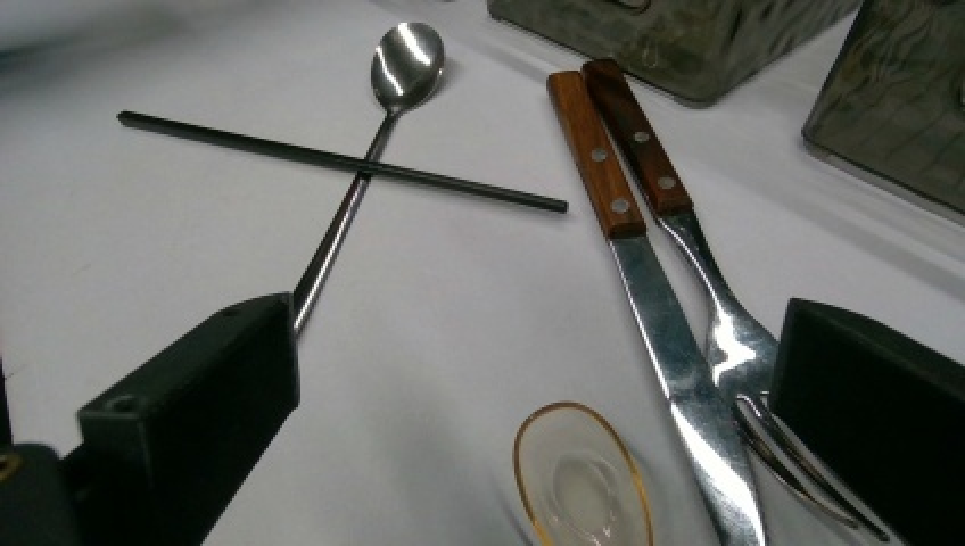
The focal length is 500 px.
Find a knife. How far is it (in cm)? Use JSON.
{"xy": [697, 408], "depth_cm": 12.6}
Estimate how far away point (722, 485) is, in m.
0.114
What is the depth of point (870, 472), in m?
0.069
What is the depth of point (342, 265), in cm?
17.5
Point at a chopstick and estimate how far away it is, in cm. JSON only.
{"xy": [178, 130], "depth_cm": 24.1}
